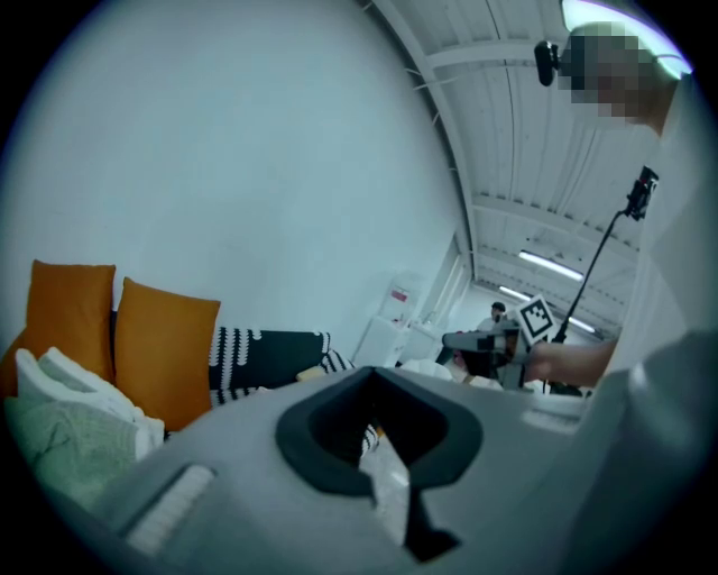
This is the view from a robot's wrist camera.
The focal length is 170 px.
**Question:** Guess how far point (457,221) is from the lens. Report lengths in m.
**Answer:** 2.57

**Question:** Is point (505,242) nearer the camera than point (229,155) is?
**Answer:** no

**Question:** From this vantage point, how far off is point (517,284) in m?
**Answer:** 4.38

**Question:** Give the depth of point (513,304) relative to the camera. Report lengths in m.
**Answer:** 4.83

